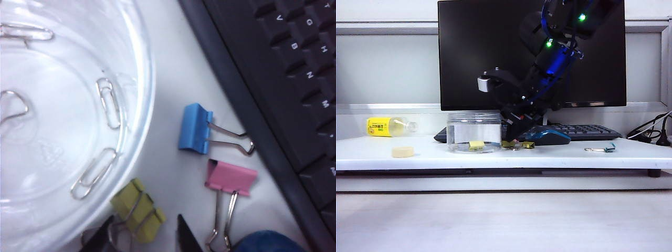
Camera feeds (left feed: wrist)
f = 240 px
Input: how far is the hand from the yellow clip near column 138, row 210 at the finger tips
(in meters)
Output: The gap is 0.017 m.
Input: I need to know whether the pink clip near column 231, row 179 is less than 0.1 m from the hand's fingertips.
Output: Yep.
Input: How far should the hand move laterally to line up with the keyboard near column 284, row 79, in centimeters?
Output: Around 7.2 cm right.
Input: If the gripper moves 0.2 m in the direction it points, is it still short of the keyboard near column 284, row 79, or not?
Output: Nope.
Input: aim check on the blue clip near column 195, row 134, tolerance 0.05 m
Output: Yep.
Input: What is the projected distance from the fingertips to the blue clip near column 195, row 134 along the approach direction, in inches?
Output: The blue clip near column 195, row 134: 1.8 in.
